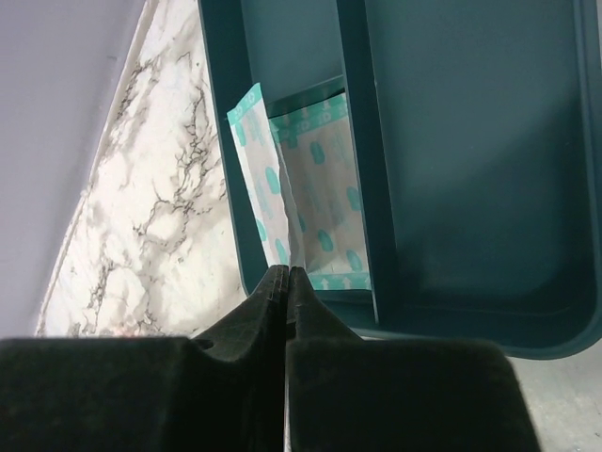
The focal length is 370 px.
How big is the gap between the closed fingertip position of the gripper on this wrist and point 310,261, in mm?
50

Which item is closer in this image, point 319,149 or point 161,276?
point 319,149

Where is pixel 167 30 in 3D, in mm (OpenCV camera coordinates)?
(-94, -136, 252)

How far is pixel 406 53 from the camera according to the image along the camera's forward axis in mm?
153

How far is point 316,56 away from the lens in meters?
0.179

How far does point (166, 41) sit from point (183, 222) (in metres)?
0.127

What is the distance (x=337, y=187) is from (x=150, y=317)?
0.235 metres

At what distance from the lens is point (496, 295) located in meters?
0.146

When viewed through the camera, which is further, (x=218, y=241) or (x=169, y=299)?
(x=169, y=299)

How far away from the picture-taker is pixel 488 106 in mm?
138

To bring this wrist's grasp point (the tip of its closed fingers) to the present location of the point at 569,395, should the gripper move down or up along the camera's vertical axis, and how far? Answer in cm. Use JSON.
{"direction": "down", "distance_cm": 4.4}

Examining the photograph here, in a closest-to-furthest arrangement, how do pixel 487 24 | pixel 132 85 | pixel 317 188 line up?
pixel 487 24 → pixel 317 188 → pixel 132 85

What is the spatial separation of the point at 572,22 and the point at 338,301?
145mm

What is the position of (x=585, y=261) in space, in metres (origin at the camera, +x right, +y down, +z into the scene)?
(0.098, 0.011, 0.127)

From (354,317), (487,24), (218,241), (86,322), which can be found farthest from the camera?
(86,322)

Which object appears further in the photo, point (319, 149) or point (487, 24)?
point (319, 149)

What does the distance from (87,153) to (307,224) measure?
0.893 ft

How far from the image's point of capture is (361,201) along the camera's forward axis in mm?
152

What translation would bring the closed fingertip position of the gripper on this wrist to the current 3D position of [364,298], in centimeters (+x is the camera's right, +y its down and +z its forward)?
(3.5, 1.5, 3.1)

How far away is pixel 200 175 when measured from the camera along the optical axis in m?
0.252

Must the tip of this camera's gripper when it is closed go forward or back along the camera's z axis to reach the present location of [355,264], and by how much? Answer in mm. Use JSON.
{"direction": "forward", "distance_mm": 32}

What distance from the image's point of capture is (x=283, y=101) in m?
0.187

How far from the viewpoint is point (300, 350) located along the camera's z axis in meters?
0.033

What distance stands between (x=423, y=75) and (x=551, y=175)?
0.062 metres

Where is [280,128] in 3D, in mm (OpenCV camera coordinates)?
(-12, -54, 198)

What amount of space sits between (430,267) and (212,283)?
16.0 cm

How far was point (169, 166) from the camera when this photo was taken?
27.4 centimetres
